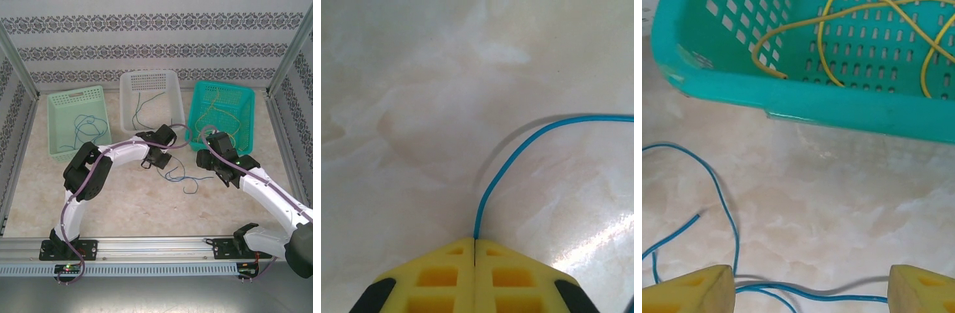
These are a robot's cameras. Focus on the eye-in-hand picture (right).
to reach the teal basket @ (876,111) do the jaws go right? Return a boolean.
True
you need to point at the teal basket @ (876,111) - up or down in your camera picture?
up
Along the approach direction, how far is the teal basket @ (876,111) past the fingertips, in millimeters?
52
